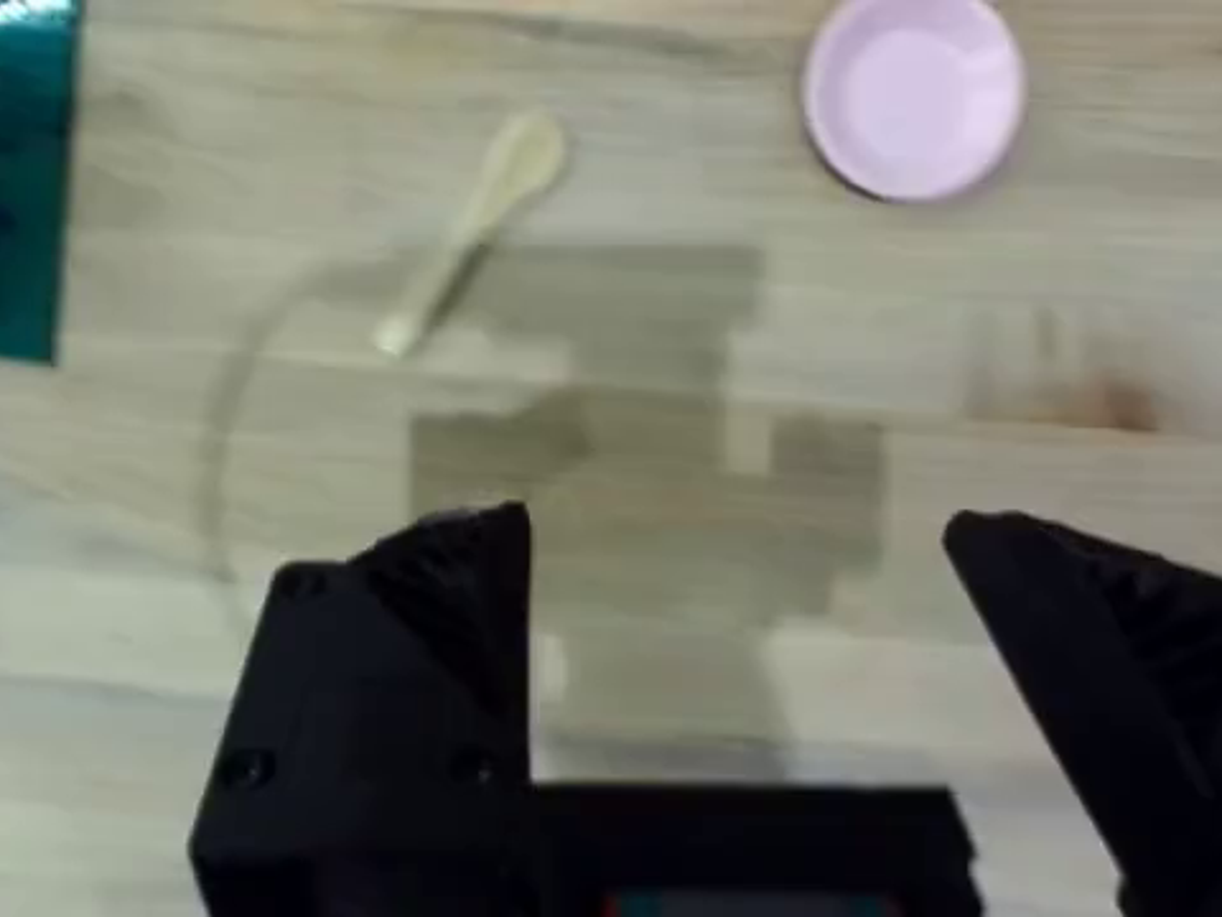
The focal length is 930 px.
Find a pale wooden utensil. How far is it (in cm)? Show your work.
Location: (525, 161)
Opposite edges: (395, 356), (554, 116)
Apparent size = √((554 - 395)² + (356 - 116)²) = 288 px
Physical size ≈ 11.1 cm
Depth = focal length · physical size / apparent size = 930 · 11.1 / 288 = 35.8 cm
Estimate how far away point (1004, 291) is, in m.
0.363
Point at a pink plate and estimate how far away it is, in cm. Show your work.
Location: (915, 72)
Opposite edges: (803, 100), (1024, 100)
Apparent size = 1024 - 803 = 221 px
Physical size ≈ 8.3 cm
Depth = focal length · physical size / apparent size = 930 · 8.3 / 221 = 34.9 cm
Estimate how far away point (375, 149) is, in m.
0.360
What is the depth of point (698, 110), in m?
0.357
